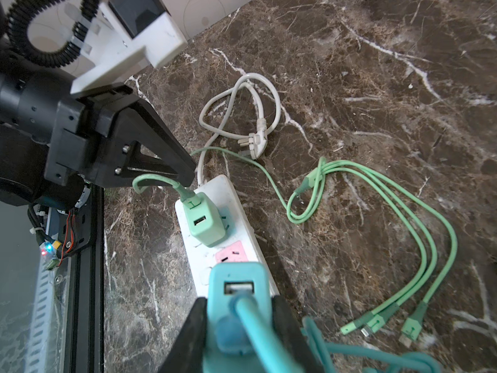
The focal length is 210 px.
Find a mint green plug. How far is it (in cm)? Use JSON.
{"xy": [204, 218], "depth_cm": 20.4}
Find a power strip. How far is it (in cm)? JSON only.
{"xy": [237, 248], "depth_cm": 22.6}
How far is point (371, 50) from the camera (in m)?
0.307
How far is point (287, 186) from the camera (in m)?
0.271
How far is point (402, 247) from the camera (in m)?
0.210
